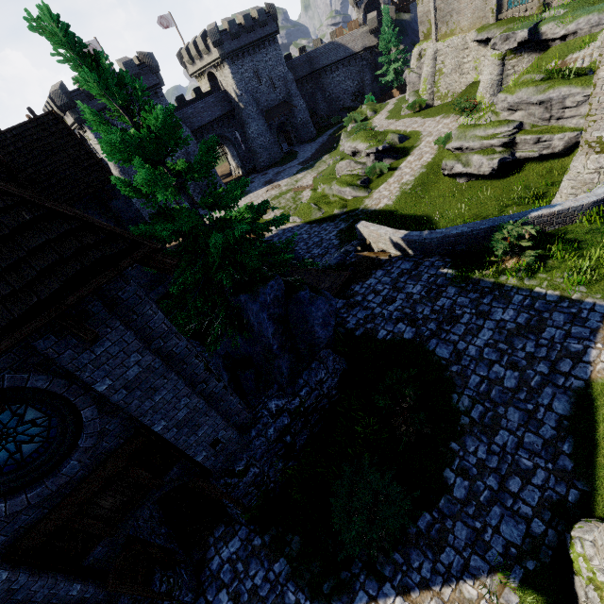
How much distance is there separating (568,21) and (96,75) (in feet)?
87.5

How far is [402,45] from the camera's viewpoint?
45.5 metres

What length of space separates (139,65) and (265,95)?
1742 centimetres

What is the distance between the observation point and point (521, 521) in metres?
6.50

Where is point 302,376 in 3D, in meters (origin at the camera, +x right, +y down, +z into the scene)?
(0.01, 2.12, 8.65)

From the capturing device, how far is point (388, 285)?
36.0 feet

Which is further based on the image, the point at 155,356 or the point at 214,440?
the point at 214,440

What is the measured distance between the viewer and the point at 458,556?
6645mm

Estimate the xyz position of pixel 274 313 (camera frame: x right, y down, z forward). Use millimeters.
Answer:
(-738, 313, 8008)

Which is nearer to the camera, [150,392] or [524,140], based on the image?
[150,392]

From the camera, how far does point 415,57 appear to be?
30.8 meters

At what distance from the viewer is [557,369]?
7.20m

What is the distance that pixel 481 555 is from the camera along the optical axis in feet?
21.4

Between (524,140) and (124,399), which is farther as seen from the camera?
(524,140)

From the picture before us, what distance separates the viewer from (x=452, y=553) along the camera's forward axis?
22.0 feet

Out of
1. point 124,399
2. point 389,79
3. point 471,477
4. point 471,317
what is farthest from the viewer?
point 389,79

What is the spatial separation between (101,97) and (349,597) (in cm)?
1269

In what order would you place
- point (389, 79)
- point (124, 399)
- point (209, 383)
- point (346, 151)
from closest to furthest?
point (124, 399), point (209, 383), point (346, 151), point (389, 79)

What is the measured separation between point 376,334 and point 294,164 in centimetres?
3844

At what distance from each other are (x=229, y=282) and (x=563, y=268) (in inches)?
379

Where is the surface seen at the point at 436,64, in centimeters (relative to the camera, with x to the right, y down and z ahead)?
(1227, -2166, 2756)

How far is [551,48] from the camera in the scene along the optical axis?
64.2 ft

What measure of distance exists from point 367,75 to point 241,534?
5960cm
